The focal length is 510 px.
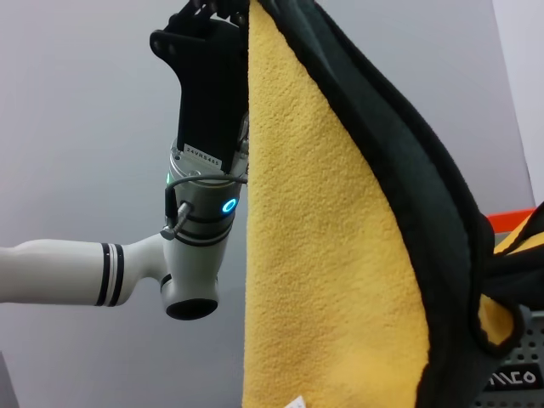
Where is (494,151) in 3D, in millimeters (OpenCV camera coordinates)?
(304, -76, 730)

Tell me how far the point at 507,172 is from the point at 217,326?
461 millimetres

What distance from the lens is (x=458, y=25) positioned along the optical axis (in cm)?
71.7

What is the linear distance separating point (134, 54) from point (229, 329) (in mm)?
395

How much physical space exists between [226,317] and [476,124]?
1.447 feet

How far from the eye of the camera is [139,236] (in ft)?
2.305

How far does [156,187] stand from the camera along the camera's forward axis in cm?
70.2

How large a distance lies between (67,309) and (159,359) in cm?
14.1

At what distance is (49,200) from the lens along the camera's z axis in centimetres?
69.3

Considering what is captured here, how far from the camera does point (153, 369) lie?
71.8 centimetres

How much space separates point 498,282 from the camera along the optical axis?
0.415 metres

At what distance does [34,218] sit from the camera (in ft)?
2.274

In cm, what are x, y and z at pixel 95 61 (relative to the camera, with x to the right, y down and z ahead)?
(-24.1, -19.1, 68.9)

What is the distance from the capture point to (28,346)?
0.703 metres

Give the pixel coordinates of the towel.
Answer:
[323,254]
